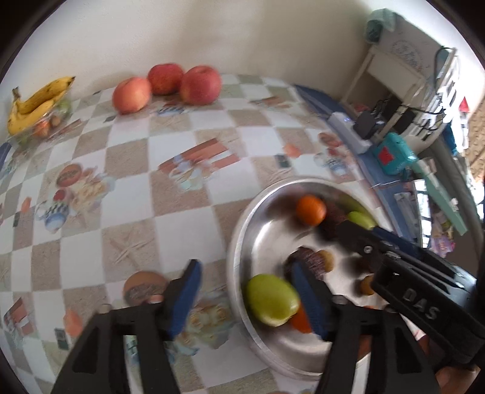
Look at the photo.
- With y measured downward from the top of the image, whose center has the higher y number, the orange @ (310, 208) or the green apple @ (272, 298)?
- the green apple
- If this photo were flipped upside down, would the orange @ (310, 208) appear above the green apple?
- no
- Would it be correct to say the green apple sits farther from the lens than the orange @ (310, 208)?
- no
